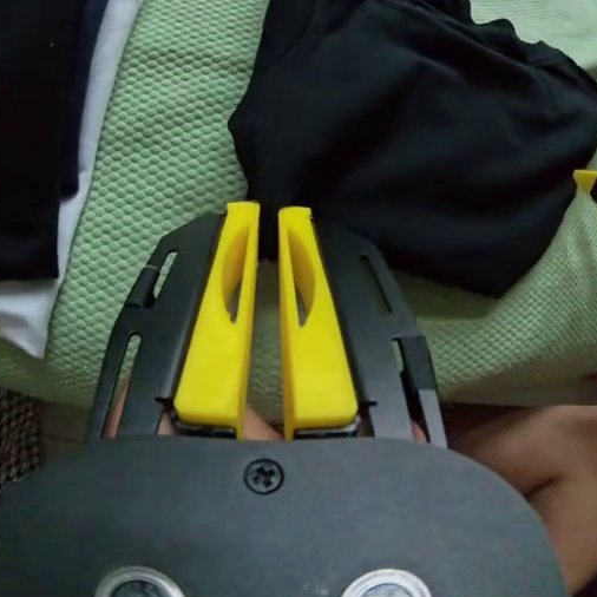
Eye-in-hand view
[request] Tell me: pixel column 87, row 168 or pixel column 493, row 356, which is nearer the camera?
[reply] pixel column 87, row 168
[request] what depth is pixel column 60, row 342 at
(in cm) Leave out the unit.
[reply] 18.7
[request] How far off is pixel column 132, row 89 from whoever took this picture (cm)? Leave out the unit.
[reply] 17.7
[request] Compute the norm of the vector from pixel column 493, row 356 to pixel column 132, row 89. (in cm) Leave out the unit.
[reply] 35.3
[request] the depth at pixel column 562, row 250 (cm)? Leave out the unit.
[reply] 27.2
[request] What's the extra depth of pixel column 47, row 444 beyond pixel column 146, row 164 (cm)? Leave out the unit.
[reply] 38.8
